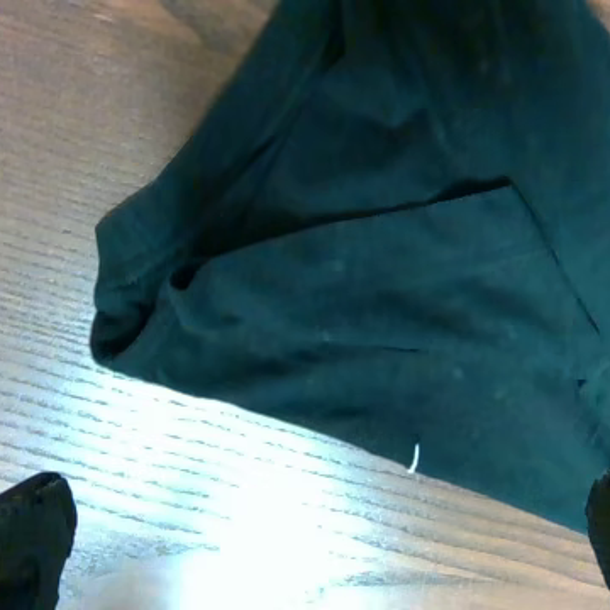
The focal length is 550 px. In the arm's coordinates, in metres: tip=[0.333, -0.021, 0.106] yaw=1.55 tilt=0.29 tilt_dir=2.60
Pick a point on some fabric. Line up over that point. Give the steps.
Fabric: pixel (432, 260)
Going straight down, the gripper lands at: (285, 335)
Error right in the image: about 0.055 m
Error up in the image: about 0.027 m
Image right, in the arm's axes = (cos(yaw), sin(yaw)) = (cos(1.55), sin(1.55)) = (0.021, 1.000)
Image up, in the arm's axes = (-sin(yaw), cos(yaw)) = (-1.000, 0.021)
Move = error right * image right + error up * image up = 0.055 * (0.021, 1.000) + 0.027 * (-1.000, 0.021) = (-0.026, 0.056) m
Goal = tip + move = (0.333, -0.021) + (-0.026, 0.056) = (0.307, 0.035) m
Length of the move = sqrt((-0.026)^2 + 0.056^2) = 0.062 m
Lined up before the move (within 0.02 m)? 0.062 >= 0.02, so no
